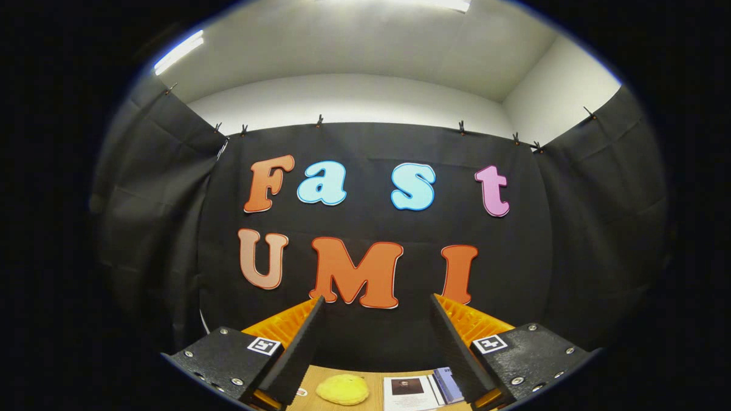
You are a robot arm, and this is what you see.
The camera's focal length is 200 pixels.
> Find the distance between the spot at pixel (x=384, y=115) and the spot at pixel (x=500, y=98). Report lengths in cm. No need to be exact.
211 centimetres.
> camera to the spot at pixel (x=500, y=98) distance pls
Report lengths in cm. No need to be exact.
218 centimetres.
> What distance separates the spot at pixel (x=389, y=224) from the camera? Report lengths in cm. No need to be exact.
81 centimetres.
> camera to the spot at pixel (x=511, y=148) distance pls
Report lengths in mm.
989 millimetres.
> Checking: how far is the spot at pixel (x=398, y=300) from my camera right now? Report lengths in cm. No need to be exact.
68 centimetres.
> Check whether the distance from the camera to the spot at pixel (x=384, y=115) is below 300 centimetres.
Yes.
